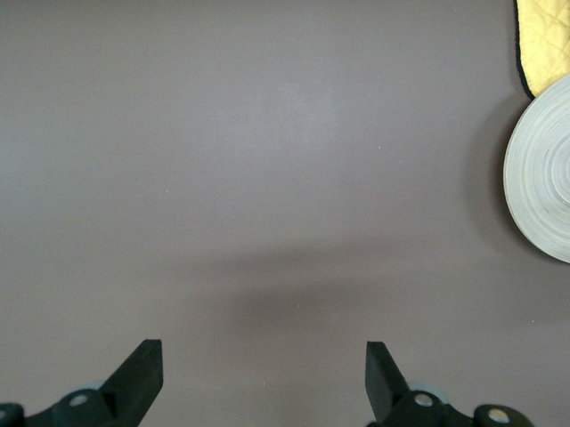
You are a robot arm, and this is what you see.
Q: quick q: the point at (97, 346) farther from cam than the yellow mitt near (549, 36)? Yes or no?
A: Yes.
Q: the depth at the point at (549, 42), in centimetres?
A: 49.9 centimetres.
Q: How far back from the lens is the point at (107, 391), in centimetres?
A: 11.4 centimetres.
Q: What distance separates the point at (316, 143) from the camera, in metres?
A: 0.535 metres.
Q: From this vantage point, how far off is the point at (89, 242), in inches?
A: 21.9 inches.
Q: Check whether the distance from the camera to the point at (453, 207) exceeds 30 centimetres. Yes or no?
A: Yes.
